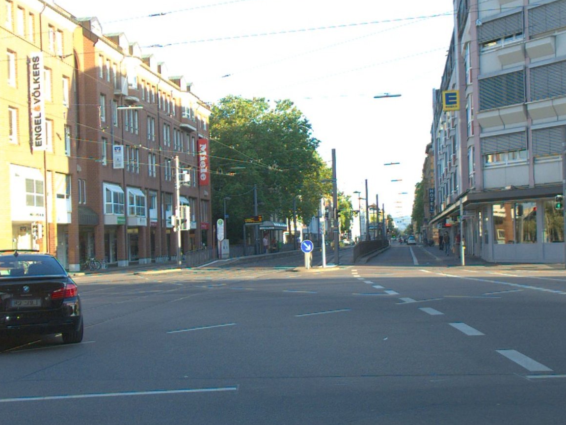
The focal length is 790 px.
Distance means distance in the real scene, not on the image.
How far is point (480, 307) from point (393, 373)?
24.0 ft

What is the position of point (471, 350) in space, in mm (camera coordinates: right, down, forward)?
(2520, 1748, 10577)

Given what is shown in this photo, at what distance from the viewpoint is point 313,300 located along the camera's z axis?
65.9ft

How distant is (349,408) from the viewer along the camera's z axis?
287 inches

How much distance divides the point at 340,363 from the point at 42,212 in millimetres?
42742

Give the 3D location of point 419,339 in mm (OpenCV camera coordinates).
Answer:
(2023, 1795, 11766)

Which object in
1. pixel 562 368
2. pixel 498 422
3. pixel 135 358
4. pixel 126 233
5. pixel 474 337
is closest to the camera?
pixel 498 422

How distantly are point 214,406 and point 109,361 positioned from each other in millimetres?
3728

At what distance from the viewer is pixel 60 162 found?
2109 inches

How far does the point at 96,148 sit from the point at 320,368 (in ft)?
177

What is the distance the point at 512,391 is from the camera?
26.1 ft

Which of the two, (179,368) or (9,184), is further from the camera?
(9,184)

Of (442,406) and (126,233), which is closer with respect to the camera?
(442,406)

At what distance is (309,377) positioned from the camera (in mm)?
8982

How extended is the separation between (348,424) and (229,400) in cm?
158

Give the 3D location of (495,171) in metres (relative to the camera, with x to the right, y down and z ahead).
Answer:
(11.55, -2.14, 43.44)

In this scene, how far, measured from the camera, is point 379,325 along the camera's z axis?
13.7 m

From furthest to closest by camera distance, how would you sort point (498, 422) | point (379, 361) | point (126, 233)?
point (126, 233)
point (379, 361)
point (498, 422)

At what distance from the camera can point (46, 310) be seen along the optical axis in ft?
36.8

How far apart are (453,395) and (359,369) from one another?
1.89 metres

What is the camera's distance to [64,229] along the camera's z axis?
6141cm

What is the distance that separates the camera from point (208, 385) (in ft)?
28.8
